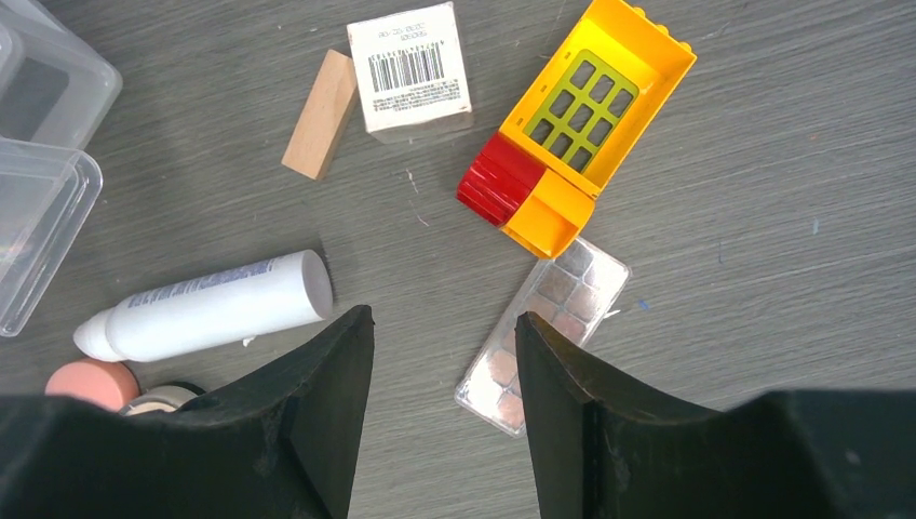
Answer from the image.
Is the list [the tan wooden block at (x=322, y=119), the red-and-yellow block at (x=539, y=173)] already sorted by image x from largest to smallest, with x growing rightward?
No.

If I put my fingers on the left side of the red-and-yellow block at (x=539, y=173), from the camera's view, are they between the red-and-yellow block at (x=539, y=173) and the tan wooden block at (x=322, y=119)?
Yes.

